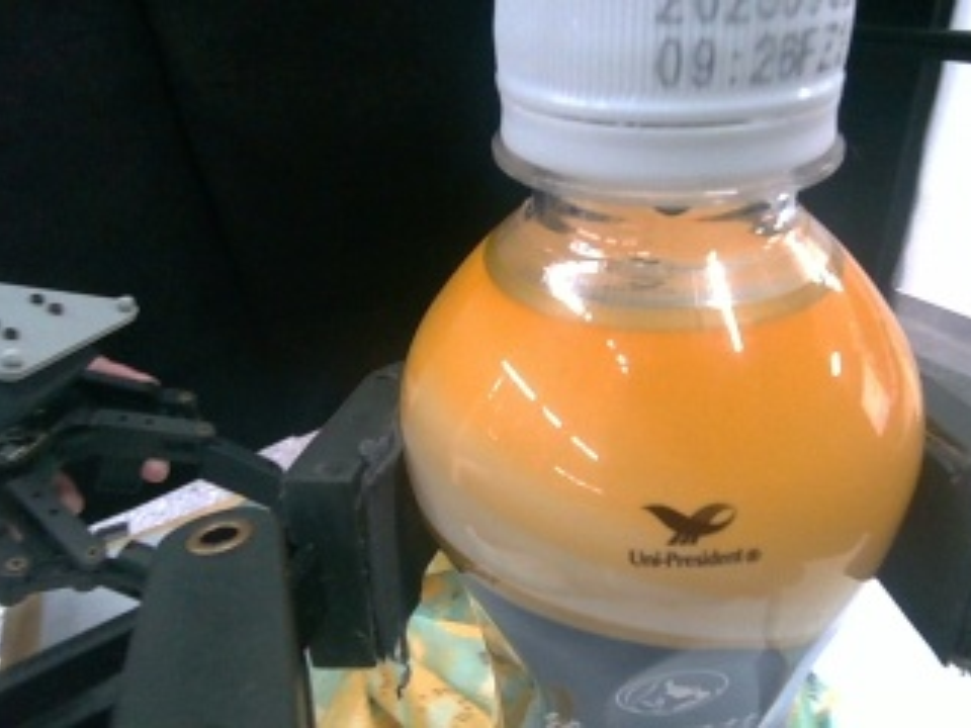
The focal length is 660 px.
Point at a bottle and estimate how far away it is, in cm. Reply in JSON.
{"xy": [656, 441], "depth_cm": 6.2}
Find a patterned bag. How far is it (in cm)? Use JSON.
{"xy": [444, 662], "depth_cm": 28.1}
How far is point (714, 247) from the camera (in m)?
0.06
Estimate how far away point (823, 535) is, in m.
0.07
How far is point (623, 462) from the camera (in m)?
0.06
